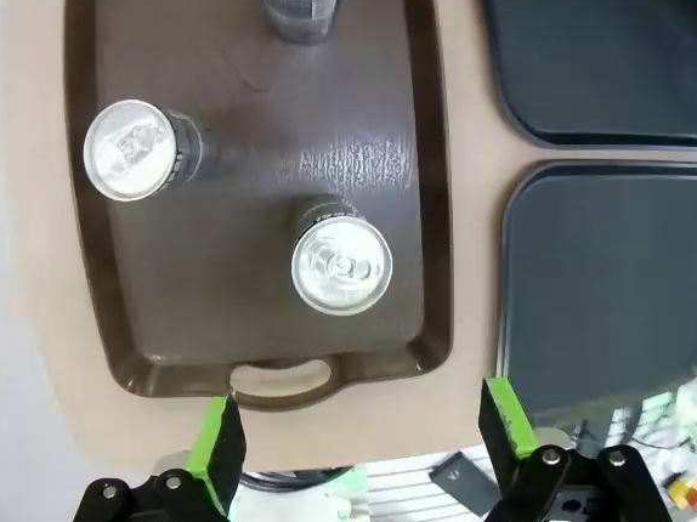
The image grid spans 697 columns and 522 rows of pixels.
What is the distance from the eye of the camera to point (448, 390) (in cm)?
38.7

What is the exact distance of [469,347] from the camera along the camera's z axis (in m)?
0.379

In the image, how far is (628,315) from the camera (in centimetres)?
39.1

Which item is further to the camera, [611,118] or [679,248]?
[679,248]

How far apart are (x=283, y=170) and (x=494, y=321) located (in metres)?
0.222

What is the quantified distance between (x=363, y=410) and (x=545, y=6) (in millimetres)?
397

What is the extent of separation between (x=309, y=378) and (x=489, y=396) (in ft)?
0.839

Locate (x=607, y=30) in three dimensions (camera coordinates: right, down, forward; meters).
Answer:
(0.243, -0.214, 0.321)

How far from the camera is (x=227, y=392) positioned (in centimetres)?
34.2

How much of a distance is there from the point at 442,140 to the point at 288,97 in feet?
0.392

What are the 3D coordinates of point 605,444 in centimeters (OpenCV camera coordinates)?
(44.0, 31.2, 61.7)

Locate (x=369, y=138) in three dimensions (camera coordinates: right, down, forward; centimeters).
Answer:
(1.6, -9.3, 32.6)

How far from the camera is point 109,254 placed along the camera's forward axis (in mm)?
323

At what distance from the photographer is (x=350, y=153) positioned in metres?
0.327

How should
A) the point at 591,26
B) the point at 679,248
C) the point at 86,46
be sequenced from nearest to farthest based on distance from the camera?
the point at 86,46 → the point at 591,26 → the point at 679,248

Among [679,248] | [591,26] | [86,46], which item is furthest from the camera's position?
[679,248]

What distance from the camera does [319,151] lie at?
32.4cm

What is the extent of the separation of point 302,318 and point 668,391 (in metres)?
0.454

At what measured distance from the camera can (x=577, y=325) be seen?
0.386 m

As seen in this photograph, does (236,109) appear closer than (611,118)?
Yes

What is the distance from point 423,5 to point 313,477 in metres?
0.558

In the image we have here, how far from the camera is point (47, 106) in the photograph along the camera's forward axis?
0.290 m

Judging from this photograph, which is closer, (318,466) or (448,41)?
(448,41)
